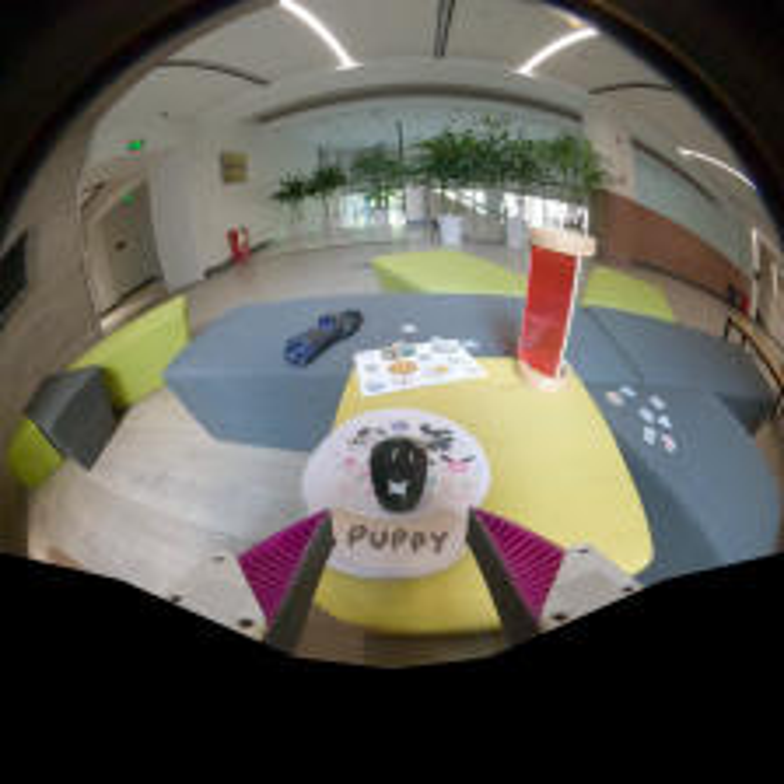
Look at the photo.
- What's the range from the camera to the black mouse? Give it in inches.
- 12.3 in
- Can you estimate how wide the black mouse actually is? Give it in inches.
- 2.2 in
